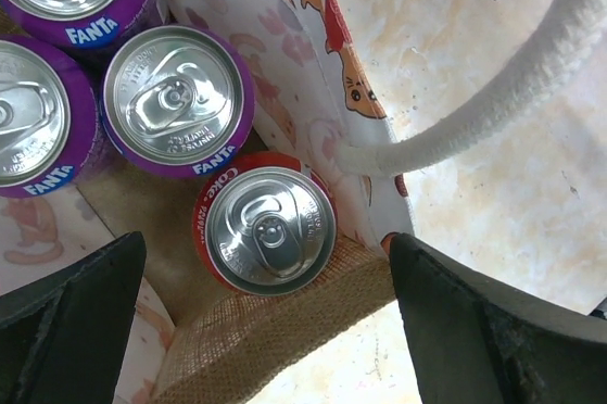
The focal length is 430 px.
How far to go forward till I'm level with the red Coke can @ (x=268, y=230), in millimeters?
Ignoring sideways offset, the red Coke can @ (x=268, y=230) is ahead of the fingertips along the gripper's axis by 17 millimeters.
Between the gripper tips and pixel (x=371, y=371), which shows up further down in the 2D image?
In the 2D image, pixel (x=371, y=371) appears further down.
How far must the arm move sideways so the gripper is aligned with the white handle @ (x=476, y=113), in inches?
Compared with the fingertips, the white handle @ (x=476, y=113) sits off to the side by 1.7 inches to the right.
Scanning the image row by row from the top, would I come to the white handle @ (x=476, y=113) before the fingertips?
Yes.
